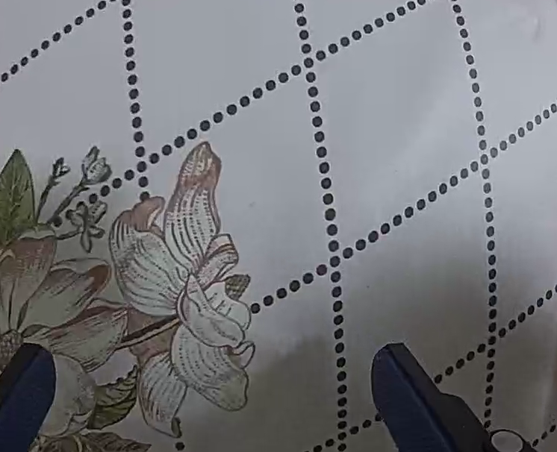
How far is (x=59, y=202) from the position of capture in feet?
0.46

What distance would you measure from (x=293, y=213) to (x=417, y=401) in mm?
75

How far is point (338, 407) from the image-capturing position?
0.15 metres

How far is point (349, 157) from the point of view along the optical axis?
0.476ft

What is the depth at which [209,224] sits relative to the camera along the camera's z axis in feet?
0.47

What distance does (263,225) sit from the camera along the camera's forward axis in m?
0.14

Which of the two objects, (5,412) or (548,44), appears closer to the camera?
(5,412)

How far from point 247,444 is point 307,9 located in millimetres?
152

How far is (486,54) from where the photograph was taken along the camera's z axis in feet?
0.48

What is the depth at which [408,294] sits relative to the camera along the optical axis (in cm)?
14.9

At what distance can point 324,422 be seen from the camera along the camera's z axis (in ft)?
0.49

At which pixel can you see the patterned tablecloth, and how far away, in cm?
(357, 50), 14.3 cm

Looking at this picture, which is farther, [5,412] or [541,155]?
[541,155]

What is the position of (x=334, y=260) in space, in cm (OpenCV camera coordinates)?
(1.8, 1.1, 14.7)

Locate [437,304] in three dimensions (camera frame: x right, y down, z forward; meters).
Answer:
(0.055, 0.027, 0.150)

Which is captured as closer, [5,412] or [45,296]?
[5,412]

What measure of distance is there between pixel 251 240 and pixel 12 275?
0.09 meters

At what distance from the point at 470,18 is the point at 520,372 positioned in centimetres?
13.2
